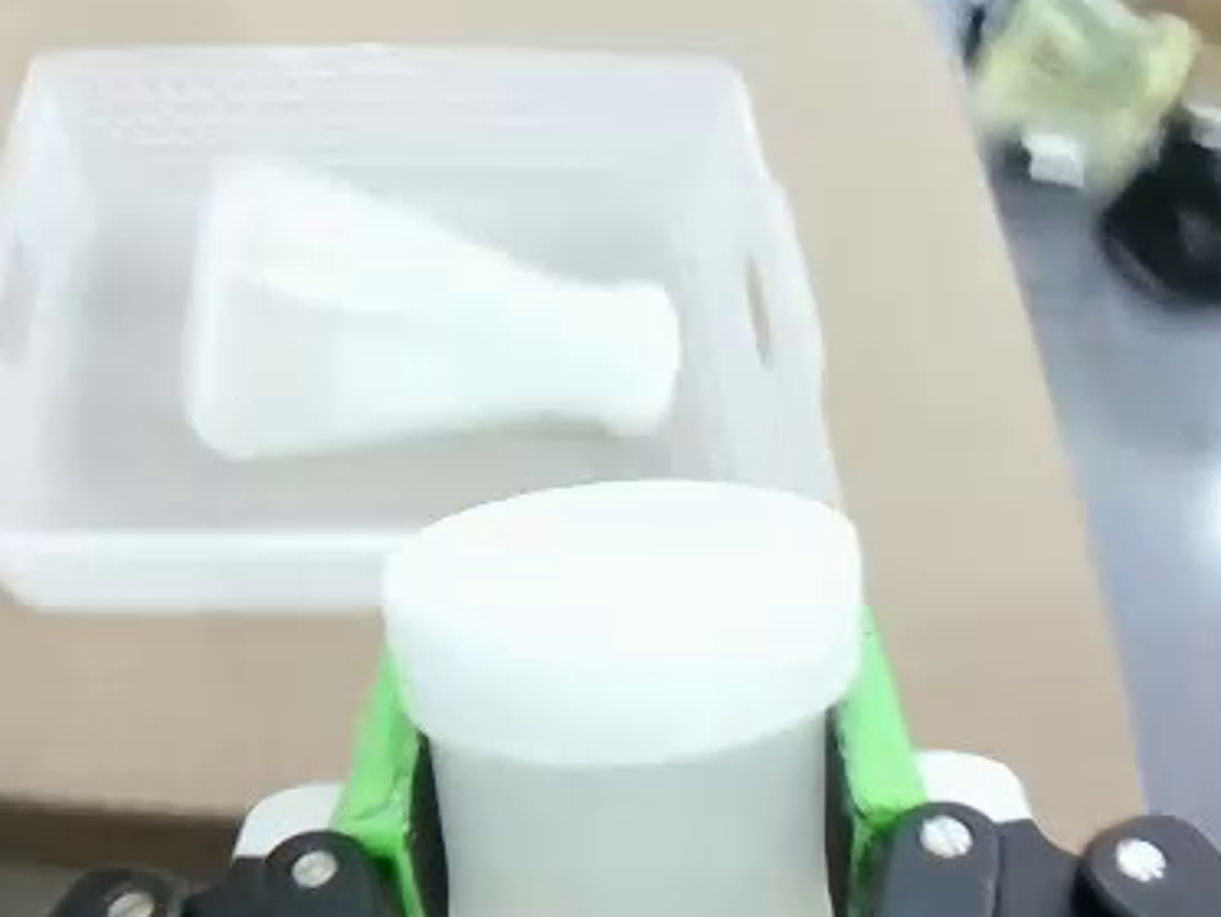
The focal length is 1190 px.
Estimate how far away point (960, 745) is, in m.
0.42
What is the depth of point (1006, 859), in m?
0.10
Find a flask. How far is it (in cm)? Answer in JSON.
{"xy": [384, 332], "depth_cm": 39.1}
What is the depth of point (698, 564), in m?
0.12
